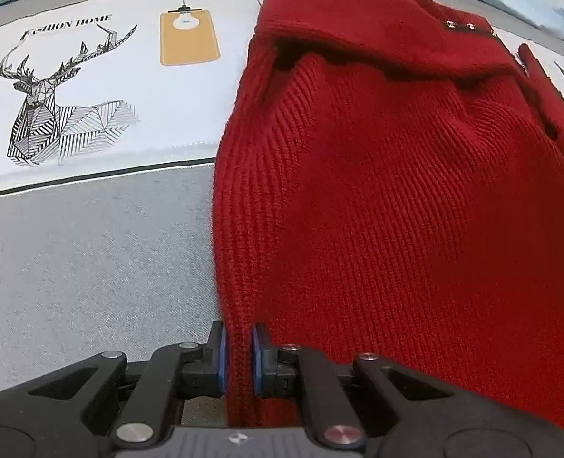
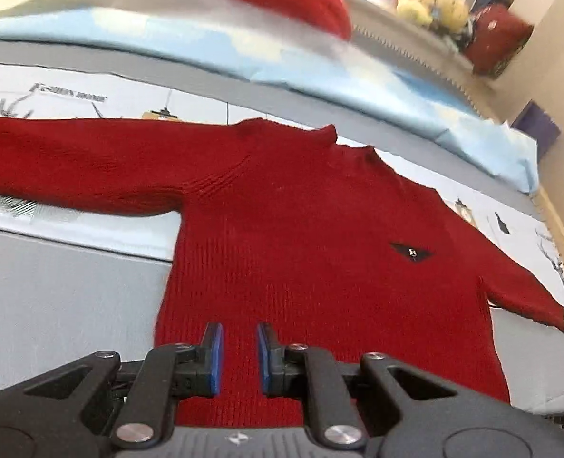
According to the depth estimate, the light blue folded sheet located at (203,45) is 609mm from the camera.
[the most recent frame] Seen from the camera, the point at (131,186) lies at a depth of 352mm.
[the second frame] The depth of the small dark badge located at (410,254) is 485mm.
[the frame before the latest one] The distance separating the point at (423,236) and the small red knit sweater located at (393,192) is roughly 36mm.
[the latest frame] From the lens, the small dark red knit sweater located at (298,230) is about 416mm away.
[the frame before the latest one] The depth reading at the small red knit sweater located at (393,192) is 231mm.
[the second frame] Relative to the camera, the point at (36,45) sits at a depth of 457mm.
